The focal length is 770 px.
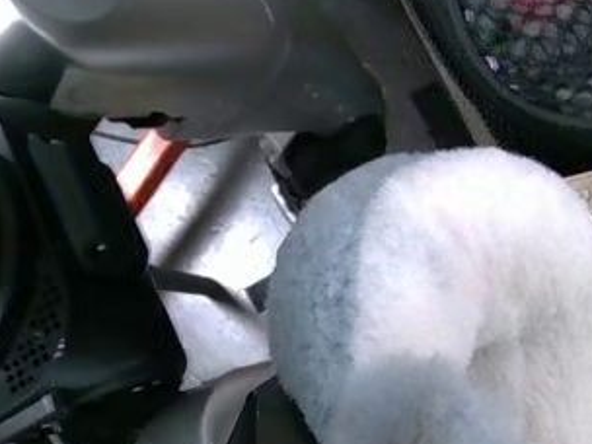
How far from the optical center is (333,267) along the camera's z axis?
0.083 m

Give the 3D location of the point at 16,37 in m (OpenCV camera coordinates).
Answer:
(-0.111, -0.072, 0.308)

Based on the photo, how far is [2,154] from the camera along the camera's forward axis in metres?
0.240

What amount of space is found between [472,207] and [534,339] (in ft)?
0.056

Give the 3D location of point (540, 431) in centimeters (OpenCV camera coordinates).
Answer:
(2.8, 2.4, 8.6)

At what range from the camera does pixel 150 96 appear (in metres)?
0.379

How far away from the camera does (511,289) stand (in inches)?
3.36

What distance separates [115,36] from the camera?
1.107 feet

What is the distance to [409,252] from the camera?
0.265 feet

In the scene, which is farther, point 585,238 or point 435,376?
point 585,238

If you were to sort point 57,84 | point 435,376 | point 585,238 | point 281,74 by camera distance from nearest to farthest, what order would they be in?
1. point 435,376
2. point 585,238
3. point 57,84
4. point 281,74

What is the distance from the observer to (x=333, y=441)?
0.067 meters

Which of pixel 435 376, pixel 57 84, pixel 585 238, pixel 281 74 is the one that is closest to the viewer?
pixel 435 376

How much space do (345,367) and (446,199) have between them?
0.024 meters

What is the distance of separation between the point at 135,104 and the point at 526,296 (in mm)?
313

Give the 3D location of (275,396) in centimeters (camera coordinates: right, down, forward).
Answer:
(-0.2, 1.9, 8.0)

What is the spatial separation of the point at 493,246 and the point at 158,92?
31.7 cm

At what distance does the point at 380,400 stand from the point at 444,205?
0.089ft

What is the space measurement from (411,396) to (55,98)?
0.958 ft

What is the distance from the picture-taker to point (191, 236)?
1.110 m

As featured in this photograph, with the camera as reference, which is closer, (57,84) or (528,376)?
(528,376)

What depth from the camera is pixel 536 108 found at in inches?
7.26
